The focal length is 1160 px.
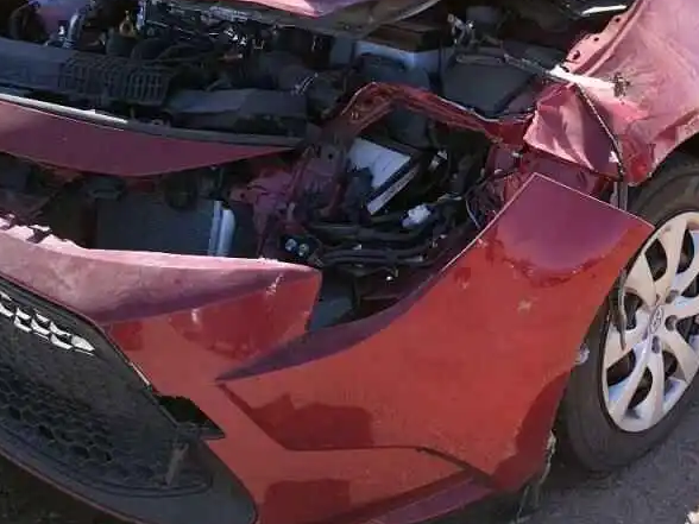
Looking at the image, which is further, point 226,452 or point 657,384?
point 657,384

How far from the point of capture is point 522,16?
255 centimetres

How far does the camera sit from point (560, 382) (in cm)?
242

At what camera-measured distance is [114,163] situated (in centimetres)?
230

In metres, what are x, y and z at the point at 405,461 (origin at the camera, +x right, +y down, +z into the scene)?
(0.11, 0.39, 2.32)

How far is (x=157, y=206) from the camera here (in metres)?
2.48

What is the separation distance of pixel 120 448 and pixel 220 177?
0.57 m

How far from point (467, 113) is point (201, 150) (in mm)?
527

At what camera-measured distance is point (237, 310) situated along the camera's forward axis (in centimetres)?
208

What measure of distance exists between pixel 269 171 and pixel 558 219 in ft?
1.97

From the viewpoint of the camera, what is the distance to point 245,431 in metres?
2.20

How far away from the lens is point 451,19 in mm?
2518

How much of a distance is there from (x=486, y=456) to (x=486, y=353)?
248mm

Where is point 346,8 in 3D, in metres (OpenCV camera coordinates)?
(-0.01, -0.52, 2.36)

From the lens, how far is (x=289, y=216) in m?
2.35

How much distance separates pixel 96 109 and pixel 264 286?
0.74 metres

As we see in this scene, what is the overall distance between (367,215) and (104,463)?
0.71m

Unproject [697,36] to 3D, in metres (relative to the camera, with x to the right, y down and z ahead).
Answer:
(0.79, -0.51, 2.55)

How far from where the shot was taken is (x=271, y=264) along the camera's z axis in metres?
2.11

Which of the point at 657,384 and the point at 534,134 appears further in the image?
the point at 657,384
